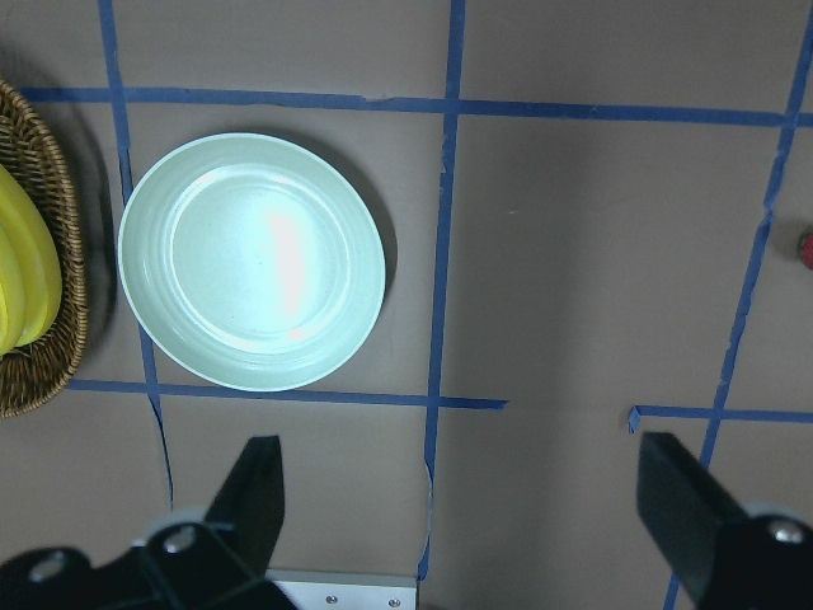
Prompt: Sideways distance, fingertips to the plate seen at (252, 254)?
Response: Looks like 14.3 centimetres to the left.

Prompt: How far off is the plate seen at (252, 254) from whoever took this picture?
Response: Maybe 45.0 centimetres.

